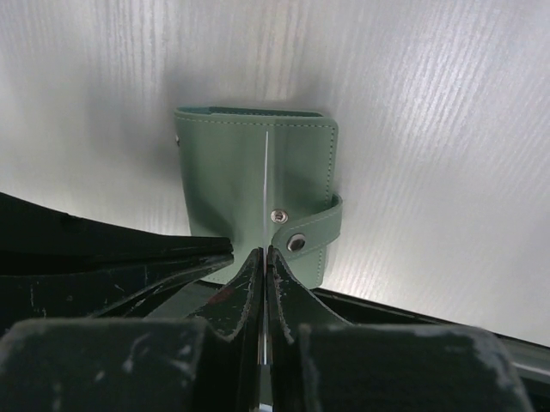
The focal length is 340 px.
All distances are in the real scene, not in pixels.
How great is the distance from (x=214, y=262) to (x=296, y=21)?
116 mm

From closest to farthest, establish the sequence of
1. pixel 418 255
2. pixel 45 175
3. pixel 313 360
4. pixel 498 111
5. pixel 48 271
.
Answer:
pixel 313 360, pixel 48 271, pixel 498 111, pixel 418 255, pixel 45 175

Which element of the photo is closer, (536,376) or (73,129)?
(73,129)

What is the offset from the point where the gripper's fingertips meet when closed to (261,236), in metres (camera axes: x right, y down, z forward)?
(-0.003, -0.005, 0.033)

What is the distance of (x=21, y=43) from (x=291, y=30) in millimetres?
138

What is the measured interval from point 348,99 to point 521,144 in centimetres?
8.0

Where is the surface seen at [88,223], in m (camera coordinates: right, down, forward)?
(-0.072, 0.006, 0.130)

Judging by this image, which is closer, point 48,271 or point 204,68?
point 48,271

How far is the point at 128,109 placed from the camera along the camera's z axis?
0.579 ft

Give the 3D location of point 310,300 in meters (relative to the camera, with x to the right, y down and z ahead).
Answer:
(0.009, 0.024, 0.089)

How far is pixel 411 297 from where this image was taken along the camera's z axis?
8.06 inches

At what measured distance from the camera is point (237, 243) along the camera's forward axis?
0.185 metres

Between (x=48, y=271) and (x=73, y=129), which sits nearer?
(x=48, y=271)

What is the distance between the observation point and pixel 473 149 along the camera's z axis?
0.154 metres

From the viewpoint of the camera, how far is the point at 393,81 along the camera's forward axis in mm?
146

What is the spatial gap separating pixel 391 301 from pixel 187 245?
13.1cm

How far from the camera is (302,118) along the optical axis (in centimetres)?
14.9

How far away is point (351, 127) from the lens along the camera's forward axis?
6.27 inches

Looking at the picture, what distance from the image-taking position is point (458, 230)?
176 mm

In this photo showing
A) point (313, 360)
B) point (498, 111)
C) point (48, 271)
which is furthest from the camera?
point (498, 111)

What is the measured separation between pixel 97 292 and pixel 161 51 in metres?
0.112

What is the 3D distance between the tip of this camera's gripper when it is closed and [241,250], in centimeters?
4.1

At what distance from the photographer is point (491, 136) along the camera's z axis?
0.150 meters

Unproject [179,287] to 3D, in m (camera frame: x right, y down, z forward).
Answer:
(-0.049, 0.041, 0.174)

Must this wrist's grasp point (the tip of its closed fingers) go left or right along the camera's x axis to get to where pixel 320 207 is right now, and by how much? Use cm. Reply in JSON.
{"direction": "right", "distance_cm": 2.7}

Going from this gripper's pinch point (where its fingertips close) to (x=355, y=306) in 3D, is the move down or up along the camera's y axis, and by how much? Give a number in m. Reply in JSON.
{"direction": "down", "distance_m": 0.043}

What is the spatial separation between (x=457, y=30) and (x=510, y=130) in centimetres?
5.0
